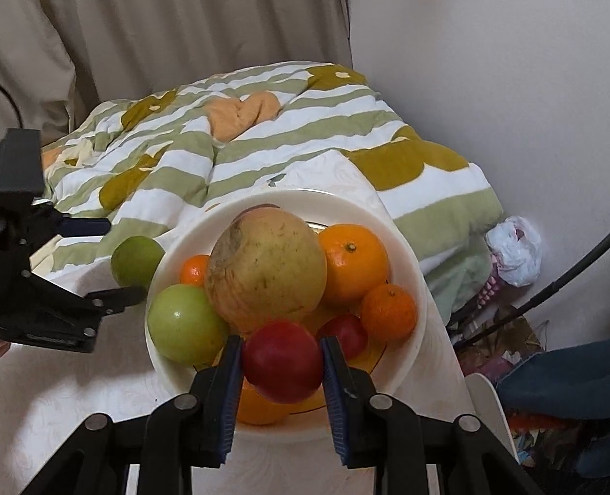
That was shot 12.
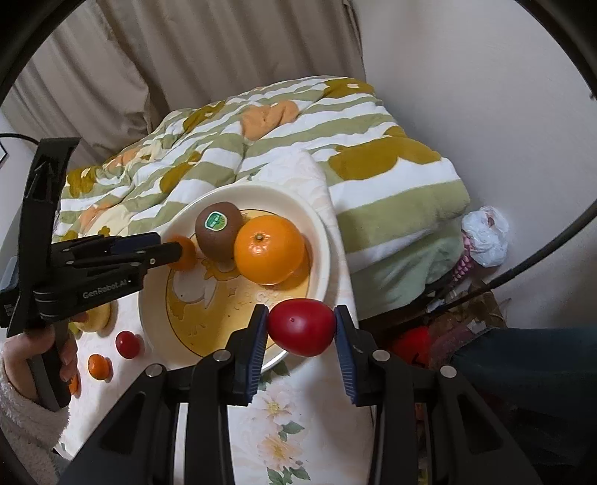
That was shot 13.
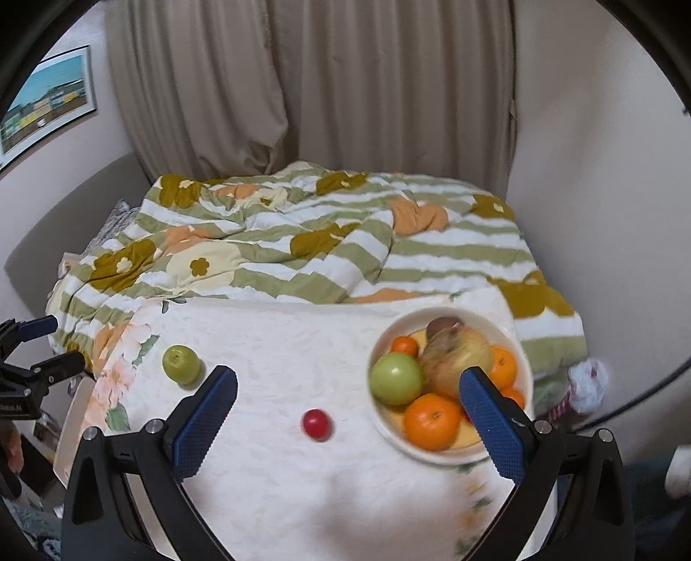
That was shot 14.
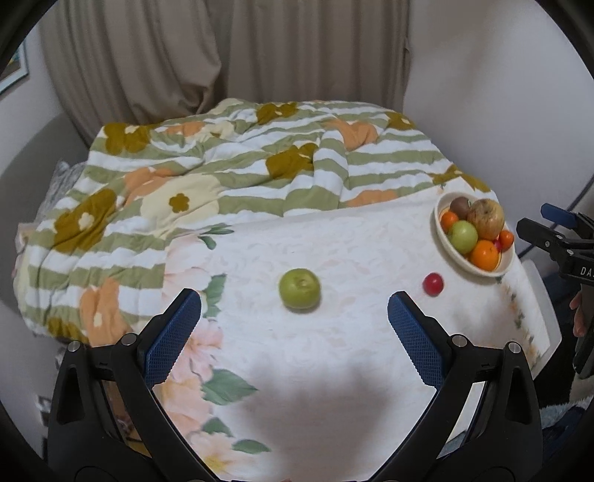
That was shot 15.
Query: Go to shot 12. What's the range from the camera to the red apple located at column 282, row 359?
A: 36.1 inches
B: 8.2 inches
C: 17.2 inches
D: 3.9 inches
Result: D: 3.9 inches
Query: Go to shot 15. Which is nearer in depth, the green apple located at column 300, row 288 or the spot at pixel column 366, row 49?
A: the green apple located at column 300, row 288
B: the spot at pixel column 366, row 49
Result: A: the green apple located at column 300, row 288
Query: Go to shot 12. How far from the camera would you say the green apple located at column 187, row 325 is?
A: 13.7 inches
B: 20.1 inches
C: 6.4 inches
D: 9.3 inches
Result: C: 6.4 inches
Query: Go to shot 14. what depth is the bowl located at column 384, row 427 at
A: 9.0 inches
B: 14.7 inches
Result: A: 9.0 inches
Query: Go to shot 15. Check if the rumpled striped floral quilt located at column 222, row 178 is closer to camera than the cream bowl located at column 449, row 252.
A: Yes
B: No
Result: B: No
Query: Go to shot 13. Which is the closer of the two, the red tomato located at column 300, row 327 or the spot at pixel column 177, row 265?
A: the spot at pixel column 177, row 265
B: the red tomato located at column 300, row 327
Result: B: the red tomato located at column 300, row 327
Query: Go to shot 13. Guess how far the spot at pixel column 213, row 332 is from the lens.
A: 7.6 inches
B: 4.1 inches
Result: A: 7.6 inches
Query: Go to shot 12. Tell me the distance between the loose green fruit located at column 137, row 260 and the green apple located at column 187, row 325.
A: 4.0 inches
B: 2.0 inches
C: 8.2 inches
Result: A: 4.0 inches
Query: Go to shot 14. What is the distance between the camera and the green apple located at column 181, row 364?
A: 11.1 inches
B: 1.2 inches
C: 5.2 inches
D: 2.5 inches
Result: A: 11.1 inches
